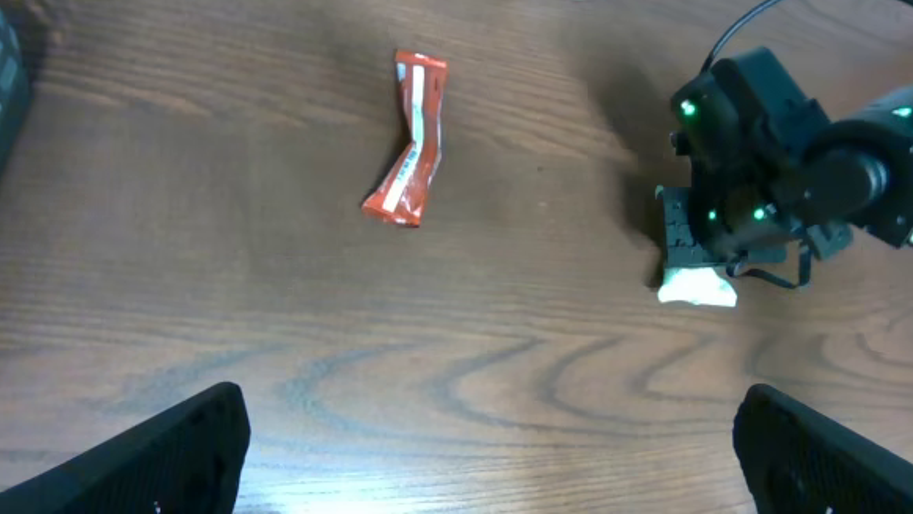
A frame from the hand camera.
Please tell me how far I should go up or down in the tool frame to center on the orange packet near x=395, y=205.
down: 9.8 cm
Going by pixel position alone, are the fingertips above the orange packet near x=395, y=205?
no
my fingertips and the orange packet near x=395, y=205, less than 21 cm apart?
no
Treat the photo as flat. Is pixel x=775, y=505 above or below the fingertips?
below
